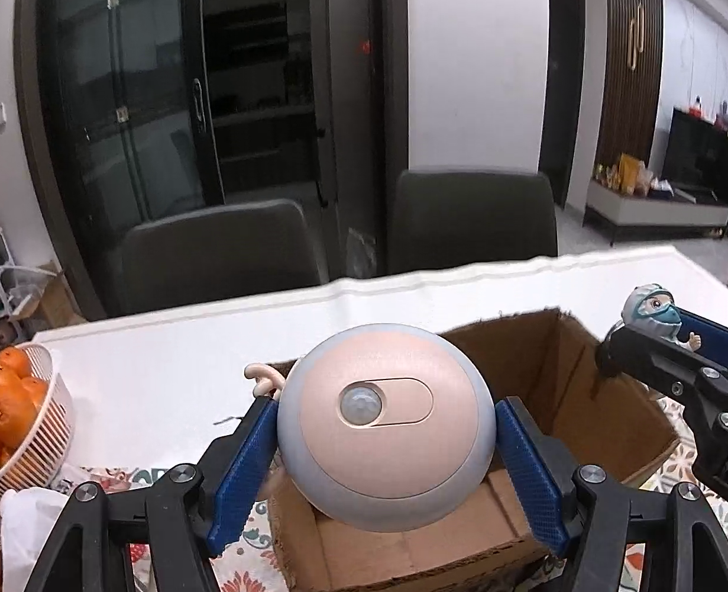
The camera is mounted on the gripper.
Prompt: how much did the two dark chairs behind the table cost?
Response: can't tell from a photo

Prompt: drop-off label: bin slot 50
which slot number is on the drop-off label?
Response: The drop-off label says slot 50.

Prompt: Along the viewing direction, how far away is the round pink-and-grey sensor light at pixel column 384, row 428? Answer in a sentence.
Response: In camera coordinates, the round pink-and-grey sensor light at pixel column 384, row 428 has a depth of 9.3 cm.

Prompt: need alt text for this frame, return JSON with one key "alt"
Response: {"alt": "Robot gripper holding a round pink and grey device above an open cardboard box on a dining table"}

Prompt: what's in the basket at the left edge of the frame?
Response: orange citrus fruit

